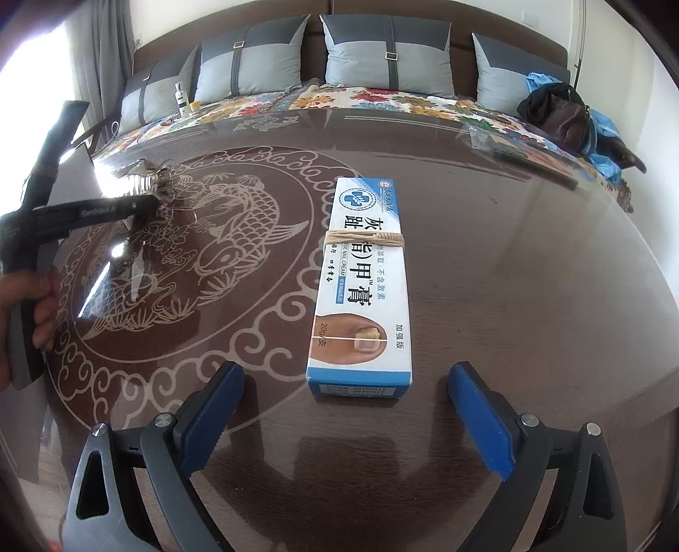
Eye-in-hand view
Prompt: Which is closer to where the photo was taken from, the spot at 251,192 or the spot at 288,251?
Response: spot at 288,251

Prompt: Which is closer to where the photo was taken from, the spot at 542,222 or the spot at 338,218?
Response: spot at 338,218

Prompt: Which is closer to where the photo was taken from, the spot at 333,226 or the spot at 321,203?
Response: spot at 333,226

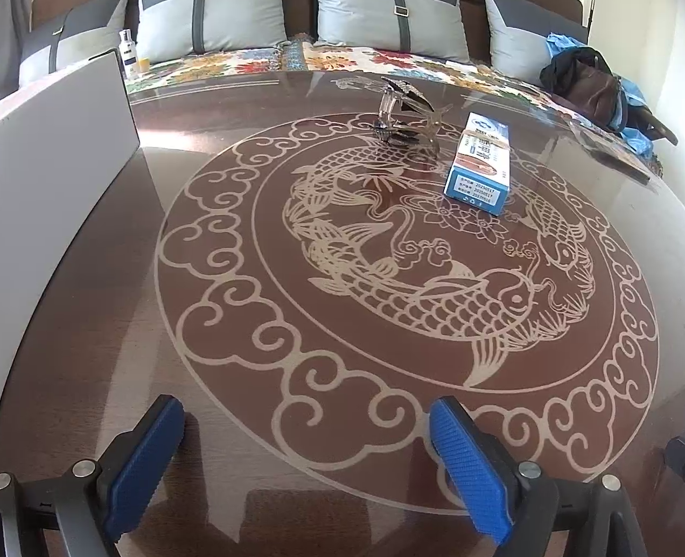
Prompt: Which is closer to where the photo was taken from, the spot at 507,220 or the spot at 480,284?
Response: spot at 480,284

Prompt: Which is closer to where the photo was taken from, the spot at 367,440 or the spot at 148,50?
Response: spot at 367,440

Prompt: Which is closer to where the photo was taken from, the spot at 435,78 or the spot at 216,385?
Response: spot at 216,385

